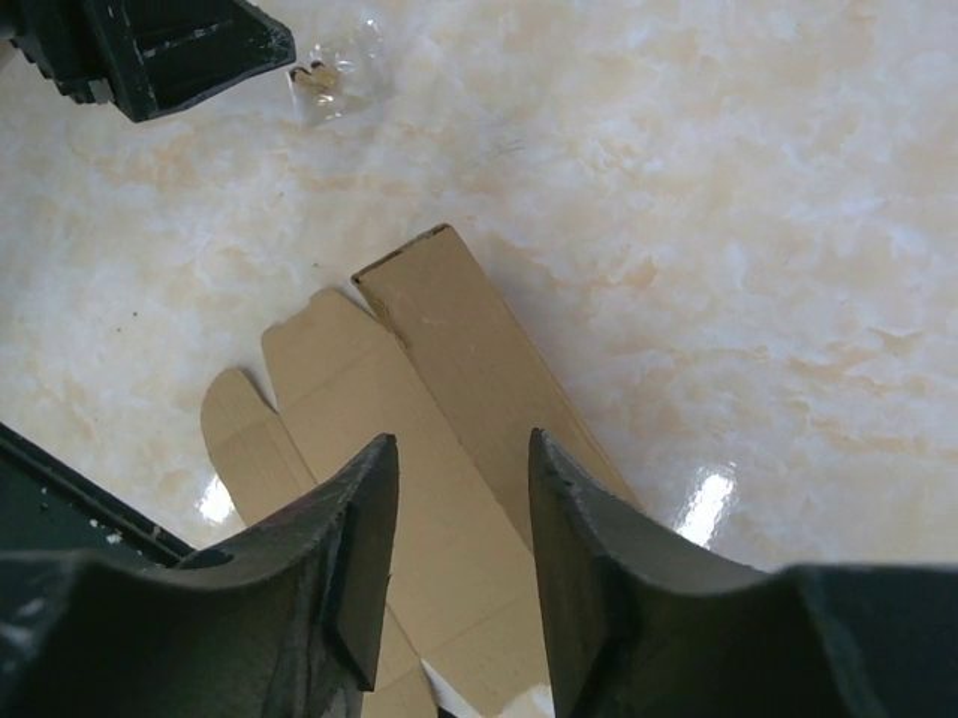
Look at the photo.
1. Figure out the distance from the fingertips to the cardboard located at (348,385).
(1) 22.5 cm (2) 47.4 cm (3) 10.7 cm
1
